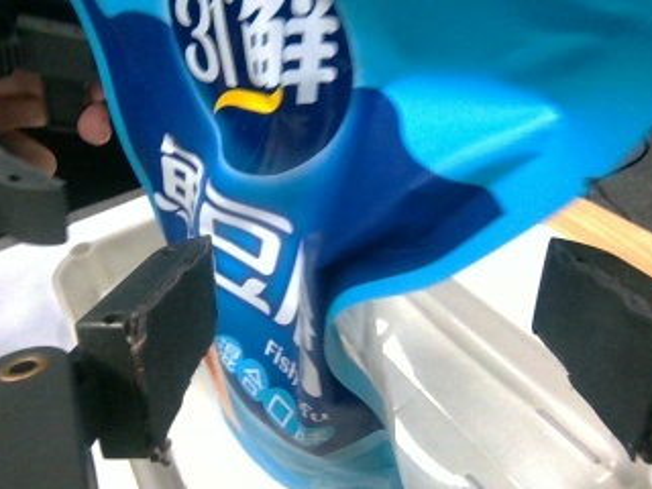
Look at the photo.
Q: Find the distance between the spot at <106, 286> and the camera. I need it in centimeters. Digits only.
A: 32.6
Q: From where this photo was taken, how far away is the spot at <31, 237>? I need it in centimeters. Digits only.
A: 13.1
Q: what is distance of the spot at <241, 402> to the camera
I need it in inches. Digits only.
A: 6.7
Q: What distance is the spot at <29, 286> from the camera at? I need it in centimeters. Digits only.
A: 34.0
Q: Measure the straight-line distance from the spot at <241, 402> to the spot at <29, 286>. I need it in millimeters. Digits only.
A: 259
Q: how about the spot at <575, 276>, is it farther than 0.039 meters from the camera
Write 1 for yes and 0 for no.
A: 1
